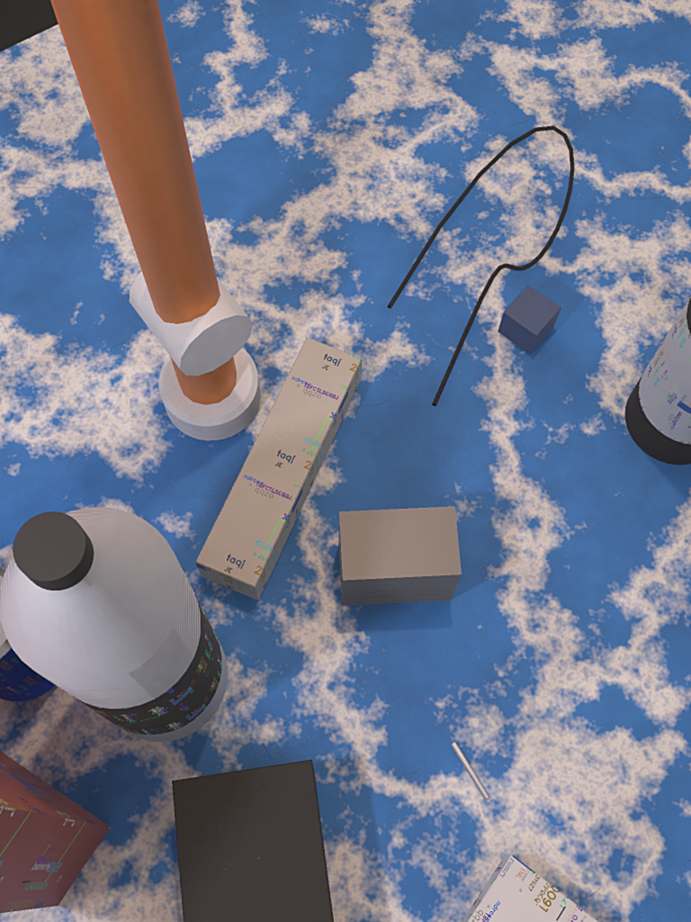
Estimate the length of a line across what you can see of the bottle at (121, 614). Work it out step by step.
True size ≈ 8.7 cm
Opposite edges: (69, 692), (169, 544)
Apparent size = √((169 − 69)² + (692 − 544)²) = 179 px
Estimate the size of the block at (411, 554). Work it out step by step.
True size ≈ 7.9 cm
Opposite edges: (339, 558), (459, 552)
Apparent size = √((459 − 339)² + (558 − 552)²) = 120 px
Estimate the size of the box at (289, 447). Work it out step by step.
True size ≈ 19.3 cm
Opposite edges: (225, 586), (335, 348)
Apparent size = √((335 − 225)² + (586 − 348)²) = 262 px
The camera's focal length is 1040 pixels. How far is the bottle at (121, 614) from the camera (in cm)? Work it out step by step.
Distance from the camera = focal length × true size / apparent size = 1040 × 8.7 / 179 = 50.5 cm
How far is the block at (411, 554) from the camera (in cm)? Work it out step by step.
Distance from the camera = focal length × true size / apparent size = 1040 × 7.9 / 120 = 68.5 cm
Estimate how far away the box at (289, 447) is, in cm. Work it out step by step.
Distance from the camera = focal length × true size / apparent size = 1040 × 19.3 / 262 = 76.6 cm
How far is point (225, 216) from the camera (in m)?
0.86
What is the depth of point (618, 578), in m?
0.75
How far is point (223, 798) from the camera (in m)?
0.63
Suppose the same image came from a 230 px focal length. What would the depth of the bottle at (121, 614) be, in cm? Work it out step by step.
Distance from the camera = focal length × true size / apparent size = 230 × 8.7 / 179 = 11.2 cm
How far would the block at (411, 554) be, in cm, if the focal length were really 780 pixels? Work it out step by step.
Distance from the camera = focal length × true size / apparent size = 780 × 7.9 / 120 = 51.4 cm
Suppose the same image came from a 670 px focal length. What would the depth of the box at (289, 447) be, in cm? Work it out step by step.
Distance from the camera = focal length × true size / apparent size = 670 × 19.3 / 262 = 49.4 cm
